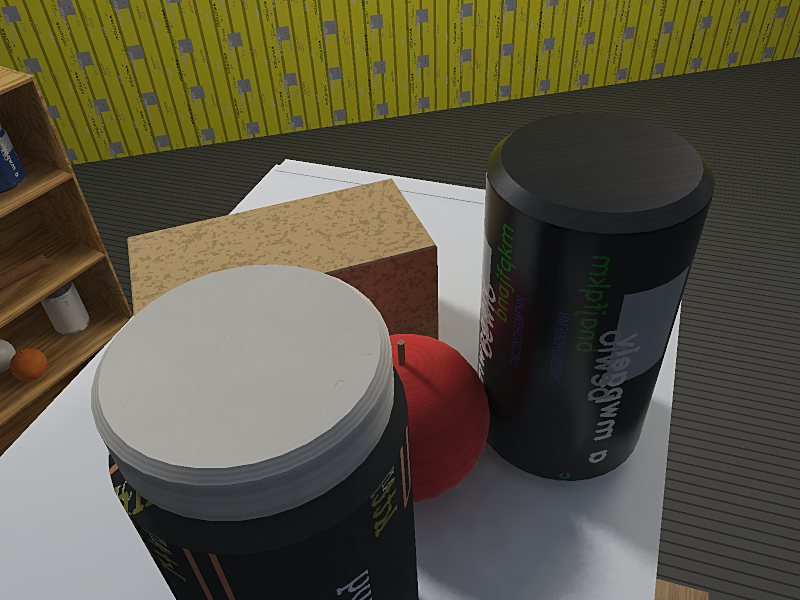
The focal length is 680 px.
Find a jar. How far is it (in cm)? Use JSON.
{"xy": [262, 439], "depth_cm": 11.7}
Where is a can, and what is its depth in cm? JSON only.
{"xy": [583, 284], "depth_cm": 19.4}
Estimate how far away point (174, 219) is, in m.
2.398
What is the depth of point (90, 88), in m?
2.552
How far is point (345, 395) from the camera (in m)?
0.124
